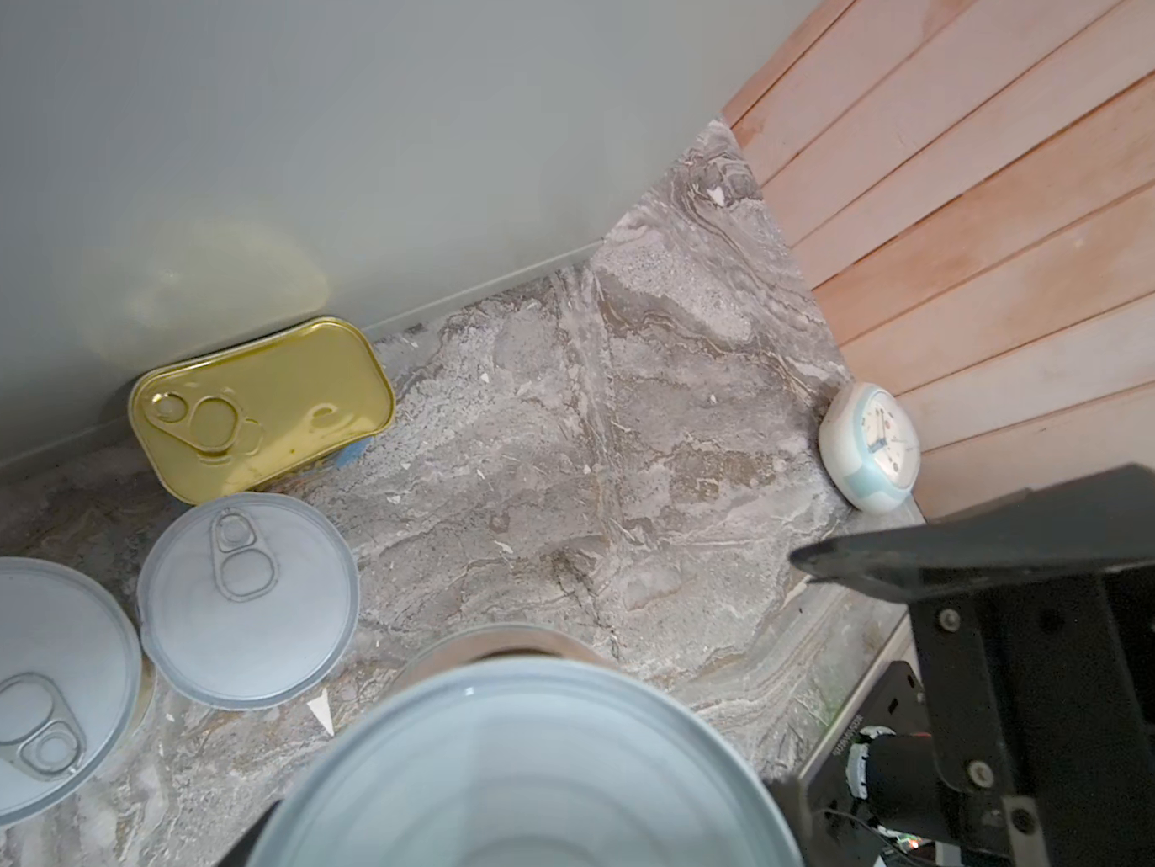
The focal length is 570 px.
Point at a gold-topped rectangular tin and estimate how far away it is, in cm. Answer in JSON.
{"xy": [257, 406], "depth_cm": 23.8}
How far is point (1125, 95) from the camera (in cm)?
41.7
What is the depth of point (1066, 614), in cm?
14.5
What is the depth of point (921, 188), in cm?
52.2
